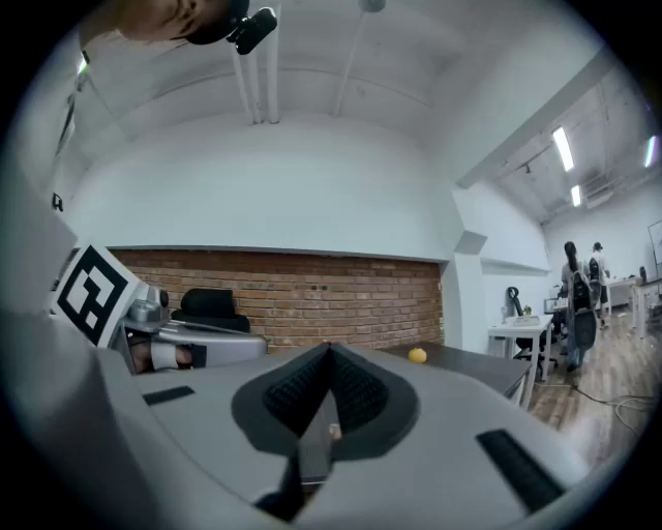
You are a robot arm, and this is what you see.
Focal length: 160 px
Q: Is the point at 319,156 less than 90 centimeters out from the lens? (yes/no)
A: No
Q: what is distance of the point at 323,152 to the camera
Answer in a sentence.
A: It's about 118.3 centimeters away.
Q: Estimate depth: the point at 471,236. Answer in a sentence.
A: I'd say 105.7 centimeters.
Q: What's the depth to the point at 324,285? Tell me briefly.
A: 105.4 centimeters, roughly.
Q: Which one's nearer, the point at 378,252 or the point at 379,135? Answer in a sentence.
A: The point at 378,252 is closer to the camera.
